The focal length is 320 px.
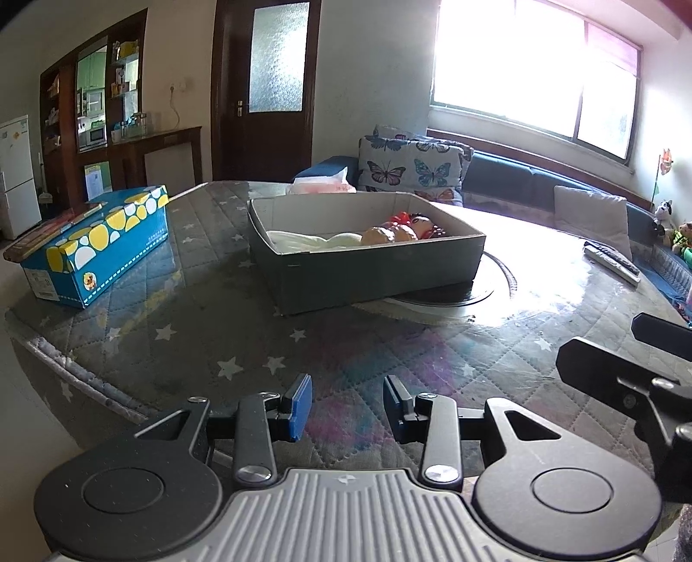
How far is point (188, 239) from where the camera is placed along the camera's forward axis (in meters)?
0.48

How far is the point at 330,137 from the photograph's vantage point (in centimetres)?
200.0

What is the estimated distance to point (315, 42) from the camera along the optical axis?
1646 mm

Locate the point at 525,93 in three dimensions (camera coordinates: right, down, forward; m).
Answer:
(1.520, -1.810, 2.026)

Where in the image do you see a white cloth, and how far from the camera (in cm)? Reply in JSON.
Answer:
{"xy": [312, 240], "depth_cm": 37.9}

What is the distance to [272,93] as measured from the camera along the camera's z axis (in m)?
2.19

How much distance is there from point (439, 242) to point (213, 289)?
0.884ft

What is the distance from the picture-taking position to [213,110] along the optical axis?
2031mm

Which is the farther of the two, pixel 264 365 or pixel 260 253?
pixel 260 253

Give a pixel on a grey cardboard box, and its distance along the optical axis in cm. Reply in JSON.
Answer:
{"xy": [371, 276], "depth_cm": 34.2}

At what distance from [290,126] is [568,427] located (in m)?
2.54

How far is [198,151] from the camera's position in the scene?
2214 millimetres

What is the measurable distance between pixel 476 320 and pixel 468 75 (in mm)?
2739

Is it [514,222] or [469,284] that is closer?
[469,284]

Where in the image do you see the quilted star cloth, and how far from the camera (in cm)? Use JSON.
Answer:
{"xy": [194, 337], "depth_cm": 28.8}

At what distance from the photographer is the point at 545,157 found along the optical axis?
7.023ft

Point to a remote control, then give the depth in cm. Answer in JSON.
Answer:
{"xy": [611, 261], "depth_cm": 53.5}

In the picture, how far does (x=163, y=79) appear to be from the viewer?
189.6 cm

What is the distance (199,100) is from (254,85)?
18.91 inches

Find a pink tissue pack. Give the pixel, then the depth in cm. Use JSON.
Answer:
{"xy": [322, 185], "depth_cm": 54.3}

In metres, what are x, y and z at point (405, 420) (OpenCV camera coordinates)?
(0.018, 0.039, 0.100)

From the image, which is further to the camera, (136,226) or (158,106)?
(158,106)
